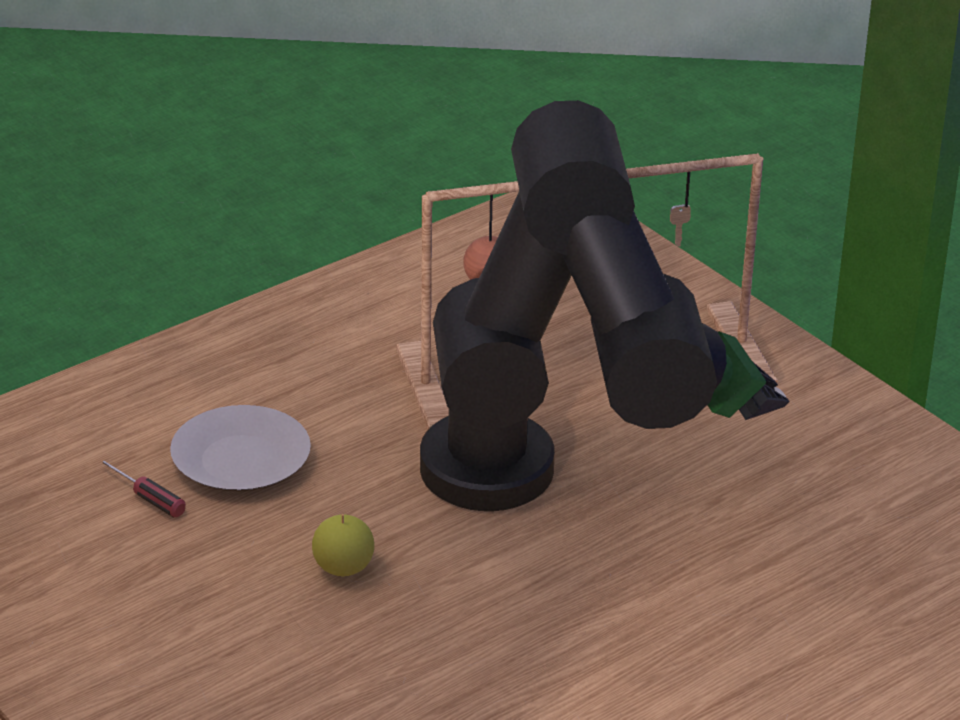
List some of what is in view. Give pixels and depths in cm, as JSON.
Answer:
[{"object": "key", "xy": [679, 219], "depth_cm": 289.3}]

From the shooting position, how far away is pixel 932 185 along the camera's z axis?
3889 millimetres

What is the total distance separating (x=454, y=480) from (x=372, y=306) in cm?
38.4

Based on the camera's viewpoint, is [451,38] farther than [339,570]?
Yes

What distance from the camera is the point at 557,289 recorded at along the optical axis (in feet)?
8.714

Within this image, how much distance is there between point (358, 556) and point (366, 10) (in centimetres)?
287.1

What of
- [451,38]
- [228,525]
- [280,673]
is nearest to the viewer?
[280,673]

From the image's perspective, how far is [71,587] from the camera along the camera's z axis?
2.655 m

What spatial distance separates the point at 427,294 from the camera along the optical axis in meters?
2.861

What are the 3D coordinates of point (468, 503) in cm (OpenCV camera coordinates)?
(-1.2, 14.9, 276.0)

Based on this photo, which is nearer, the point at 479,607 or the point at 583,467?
the point at 479,607

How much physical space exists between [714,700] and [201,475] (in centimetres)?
61.1

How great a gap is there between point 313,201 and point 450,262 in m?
1.785

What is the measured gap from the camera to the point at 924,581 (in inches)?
105.81

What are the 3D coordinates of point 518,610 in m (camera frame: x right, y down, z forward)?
(0.038, 0.249, 2.639)

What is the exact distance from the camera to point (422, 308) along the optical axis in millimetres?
2874

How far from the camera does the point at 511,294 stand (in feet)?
8.688

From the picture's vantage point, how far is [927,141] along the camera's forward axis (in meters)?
3.865
